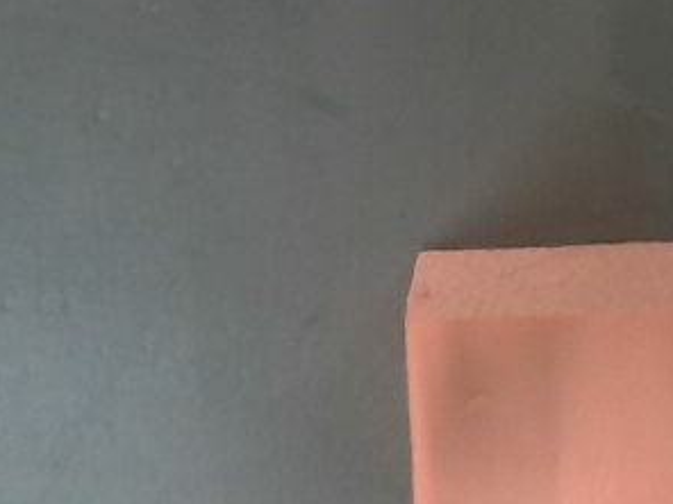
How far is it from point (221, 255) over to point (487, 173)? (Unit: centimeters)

~6 cm

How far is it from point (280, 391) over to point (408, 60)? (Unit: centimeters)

~8 cm

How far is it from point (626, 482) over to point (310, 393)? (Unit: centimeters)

~9 cm

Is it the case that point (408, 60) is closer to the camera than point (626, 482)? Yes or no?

no

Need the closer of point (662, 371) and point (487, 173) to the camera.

point (662, 371)

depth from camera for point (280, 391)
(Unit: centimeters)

~24 cm

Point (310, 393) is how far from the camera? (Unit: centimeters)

~24 cm

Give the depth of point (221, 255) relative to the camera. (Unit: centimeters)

~24 cm

